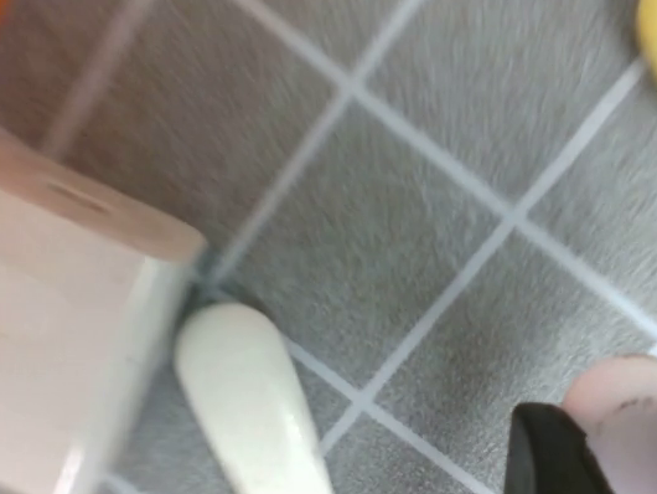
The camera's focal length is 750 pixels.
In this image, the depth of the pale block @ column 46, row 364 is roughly 13 cm.
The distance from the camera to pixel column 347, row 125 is 15 cm.
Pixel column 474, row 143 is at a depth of 15 cm.
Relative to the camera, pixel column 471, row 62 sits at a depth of 15 cm.
